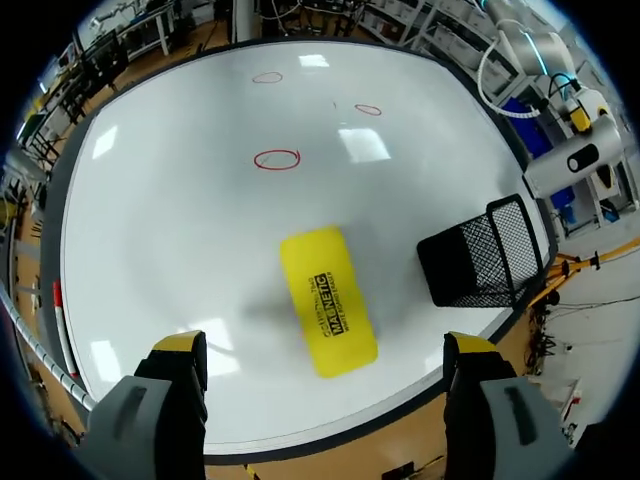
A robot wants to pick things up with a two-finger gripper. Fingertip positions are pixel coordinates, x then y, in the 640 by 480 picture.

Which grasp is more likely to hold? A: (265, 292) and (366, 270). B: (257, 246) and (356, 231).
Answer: A

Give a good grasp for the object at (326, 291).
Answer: [[282, 315], [364, 290]]

